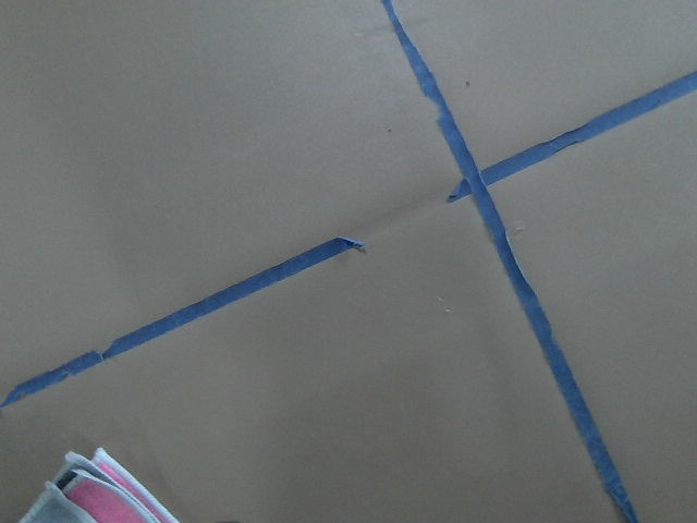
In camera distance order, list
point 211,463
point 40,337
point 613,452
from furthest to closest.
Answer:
point 40,337, point 211,463, point 613,452

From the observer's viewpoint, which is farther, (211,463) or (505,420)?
(211,463)

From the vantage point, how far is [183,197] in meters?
0.34

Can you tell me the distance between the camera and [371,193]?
0.32m

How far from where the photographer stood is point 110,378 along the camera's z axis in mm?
338

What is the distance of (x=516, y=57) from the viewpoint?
30.8cm

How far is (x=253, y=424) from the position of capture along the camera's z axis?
1.058ft

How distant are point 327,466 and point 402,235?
151mm

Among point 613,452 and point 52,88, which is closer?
point 613,452

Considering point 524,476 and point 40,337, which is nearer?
point 524,476

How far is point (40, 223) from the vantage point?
0.35m

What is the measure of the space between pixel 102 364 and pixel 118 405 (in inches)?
1.17

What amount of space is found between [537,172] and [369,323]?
0.14 metres

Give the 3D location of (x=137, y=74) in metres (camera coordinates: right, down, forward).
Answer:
(-0.146, -0.127, 0.345)

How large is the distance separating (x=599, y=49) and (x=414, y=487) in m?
0.29

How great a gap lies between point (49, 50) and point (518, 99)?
325 mm

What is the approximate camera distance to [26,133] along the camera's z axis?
0.36 m

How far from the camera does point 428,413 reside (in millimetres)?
306

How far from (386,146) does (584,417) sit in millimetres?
201

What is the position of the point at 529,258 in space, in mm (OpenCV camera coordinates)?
(108, -1, 302)

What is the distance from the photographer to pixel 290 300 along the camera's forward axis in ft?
1.06

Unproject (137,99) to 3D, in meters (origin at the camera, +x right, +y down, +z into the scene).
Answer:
(-0.145, -0.110, 0.345)

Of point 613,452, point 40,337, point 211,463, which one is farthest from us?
point 40,337
